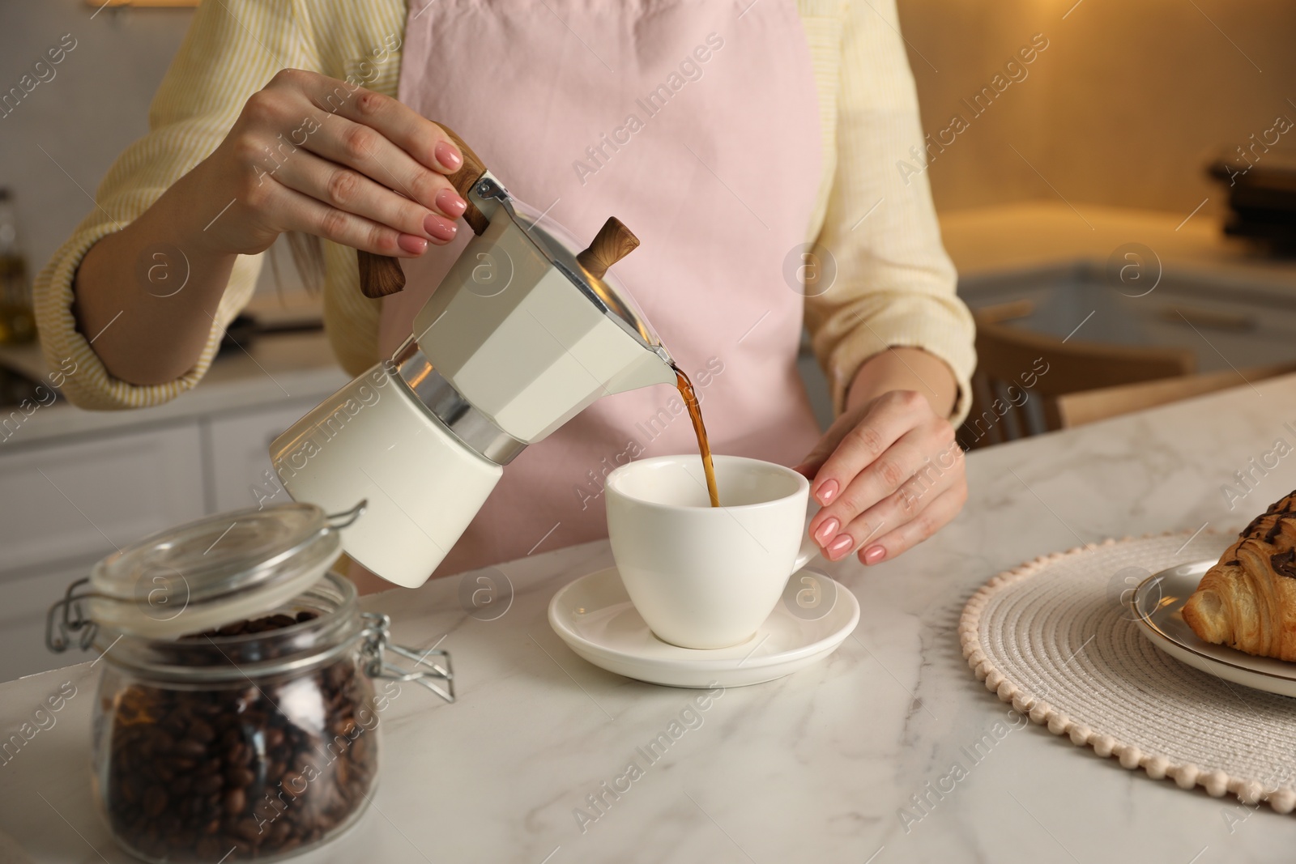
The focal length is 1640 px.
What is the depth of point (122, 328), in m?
0.956
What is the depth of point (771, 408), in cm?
113.1
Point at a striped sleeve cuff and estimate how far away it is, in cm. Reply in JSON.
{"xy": [79, 346], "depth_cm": 98.1}
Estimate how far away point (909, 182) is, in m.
1.160
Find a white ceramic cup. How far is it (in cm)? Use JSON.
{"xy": [708, 544], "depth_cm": 75.6}
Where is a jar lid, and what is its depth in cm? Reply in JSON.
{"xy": [214, 570], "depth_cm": 60.8}
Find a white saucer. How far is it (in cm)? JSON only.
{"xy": [677, 666], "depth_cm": 75.0}
